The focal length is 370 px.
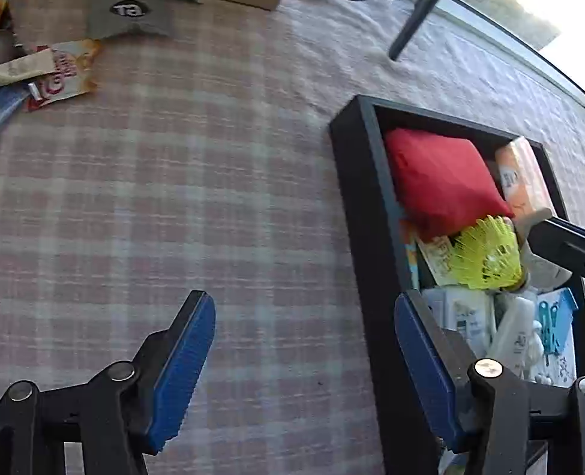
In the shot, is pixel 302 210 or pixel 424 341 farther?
pixel 302 210

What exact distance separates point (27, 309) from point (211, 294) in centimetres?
11.8

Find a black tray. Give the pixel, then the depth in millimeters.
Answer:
[355, 183], 275 millimeters

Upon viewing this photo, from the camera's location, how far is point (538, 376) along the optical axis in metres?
0.282

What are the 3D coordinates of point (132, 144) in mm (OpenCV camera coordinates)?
(-110, -61, 231)

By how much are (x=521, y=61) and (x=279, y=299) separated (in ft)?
2.258

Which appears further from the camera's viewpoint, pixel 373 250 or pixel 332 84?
pixel 332 84

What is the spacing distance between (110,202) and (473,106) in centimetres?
44.3

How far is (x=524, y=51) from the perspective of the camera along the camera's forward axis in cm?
57.7

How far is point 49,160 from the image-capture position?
20.3 centimetres

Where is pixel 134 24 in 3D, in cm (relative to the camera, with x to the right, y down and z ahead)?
(-12.8, -16.4, 23.9)

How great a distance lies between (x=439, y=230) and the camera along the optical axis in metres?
0.267

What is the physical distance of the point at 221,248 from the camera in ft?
0.786

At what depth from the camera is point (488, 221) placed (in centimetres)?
27.1

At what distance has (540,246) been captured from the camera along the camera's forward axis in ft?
0.559

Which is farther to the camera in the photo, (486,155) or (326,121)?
(486,155)

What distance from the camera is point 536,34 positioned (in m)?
0.550

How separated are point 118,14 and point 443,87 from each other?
0.377m
